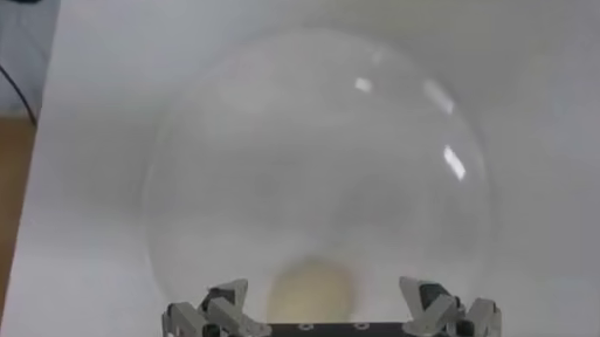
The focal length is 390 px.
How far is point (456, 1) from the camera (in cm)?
38.6
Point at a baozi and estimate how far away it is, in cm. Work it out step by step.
Pixel: (312, 290)
Edges: (270, 290), (354, 290)
Size in pixels = 354 - 270 = 84 px
Real size ≈ 7.9 cm
Depth = focal length × real size / size in pixels = 390 × 7.9 / 84 = 36.7 cm
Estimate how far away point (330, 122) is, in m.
0.354
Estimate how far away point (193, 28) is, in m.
0.336
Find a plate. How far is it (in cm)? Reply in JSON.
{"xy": [316, 152], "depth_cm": 35.4}
